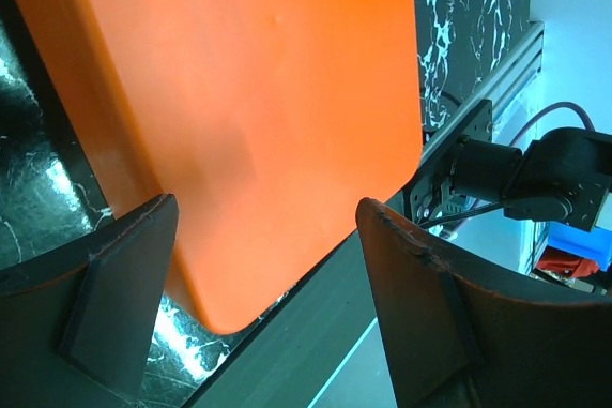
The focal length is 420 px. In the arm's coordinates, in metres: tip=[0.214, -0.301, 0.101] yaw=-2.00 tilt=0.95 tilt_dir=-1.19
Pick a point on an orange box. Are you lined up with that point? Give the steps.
Orange box: at (225, 36)
Where the gripper would land if lowered vertically: (222, 193)
Error right in the picture ≈ 0.000 m
Error up in the picture ≈ 0.060 m
Picture right, in the arm's axes = (cos(yaw), sin(yaw)) = (cos(-2.00), sin(-2.00)) = (-0.416, -0.909)
Picture up, in the arm's axes = (-sin(yaw), cos(yaw)) = (0.909, -0.416)
Move = error right * picture right + error up * picture up = 0.000 * (-0.416, -0.909) + 0.060 * (0.909, -0.416) = (0.055, -0.025) m
Target = tip + move = (0.214, -0.301) + (0.055, -0.025) = (0.269, -0.326) m
Distance to move = sqrt(0.055^2 + (-0.025)^2) = 0.060 m
Lined up (within 0.02 m)? 0.060 >= 0.02, so no
